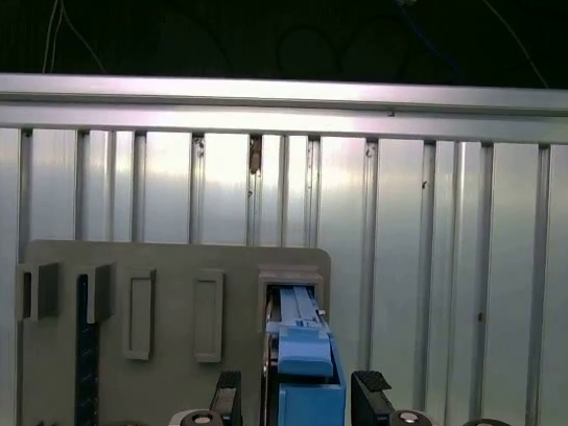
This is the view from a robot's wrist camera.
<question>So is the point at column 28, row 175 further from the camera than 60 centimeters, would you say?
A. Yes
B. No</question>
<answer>B. No</answer>
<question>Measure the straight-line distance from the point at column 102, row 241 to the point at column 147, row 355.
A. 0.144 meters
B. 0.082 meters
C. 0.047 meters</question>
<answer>B. 0.082 meters</answer>
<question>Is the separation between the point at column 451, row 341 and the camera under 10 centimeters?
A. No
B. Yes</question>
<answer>A. No</answer>
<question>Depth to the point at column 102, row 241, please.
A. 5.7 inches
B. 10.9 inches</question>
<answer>B. 10.9 inches</answer>
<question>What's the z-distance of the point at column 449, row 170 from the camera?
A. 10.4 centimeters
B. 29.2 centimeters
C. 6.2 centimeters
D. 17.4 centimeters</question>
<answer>B. 29.2 centimeters</answer>
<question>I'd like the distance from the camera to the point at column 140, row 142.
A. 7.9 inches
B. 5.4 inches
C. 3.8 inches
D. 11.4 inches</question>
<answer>D. 11.4 inches</answer>
